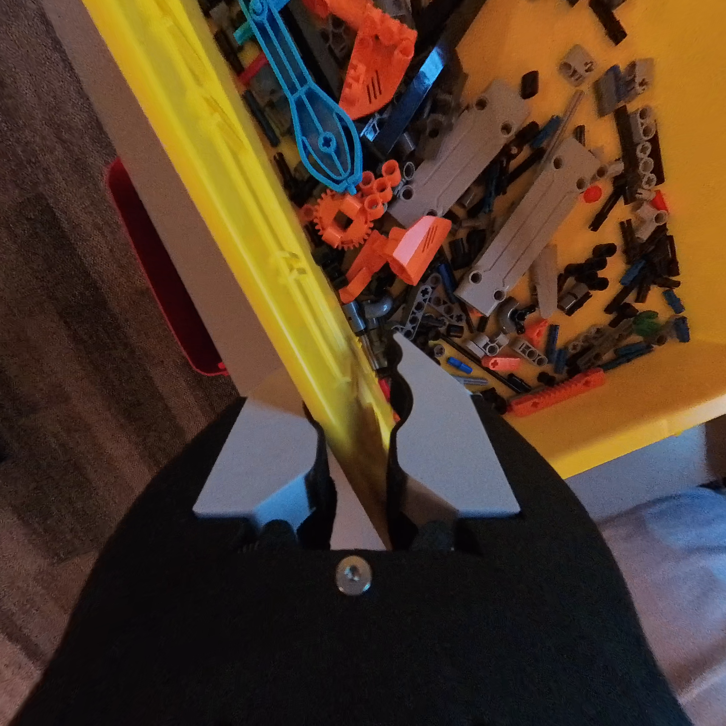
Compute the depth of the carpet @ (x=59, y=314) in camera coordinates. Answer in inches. 33.1
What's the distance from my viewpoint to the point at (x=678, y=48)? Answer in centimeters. 14.0
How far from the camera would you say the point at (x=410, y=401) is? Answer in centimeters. 9.4
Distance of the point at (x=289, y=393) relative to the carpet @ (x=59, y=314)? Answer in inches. 43.8
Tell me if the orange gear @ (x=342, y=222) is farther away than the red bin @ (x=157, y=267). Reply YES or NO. NO
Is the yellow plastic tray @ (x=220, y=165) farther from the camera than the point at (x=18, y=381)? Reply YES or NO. NO
